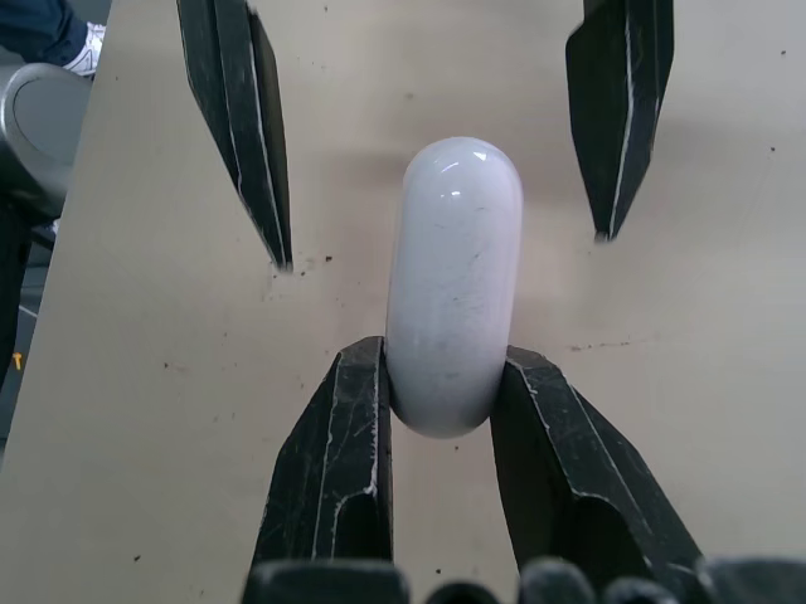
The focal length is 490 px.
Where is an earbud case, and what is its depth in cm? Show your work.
Pixel: (454, 276)
Endpoints: (431, 437), (472, 139)
Size in pixels = √((472 - 431)² + (437 - 139)²) = 301 px
Actual size ≈ 5.0 cm
Distance = focal length × actual size / size in pixels = 490 × 5.0 / 301 = 8.1 cm
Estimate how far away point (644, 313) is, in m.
0.142
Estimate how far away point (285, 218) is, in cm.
10.4
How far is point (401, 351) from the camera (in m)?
0.082
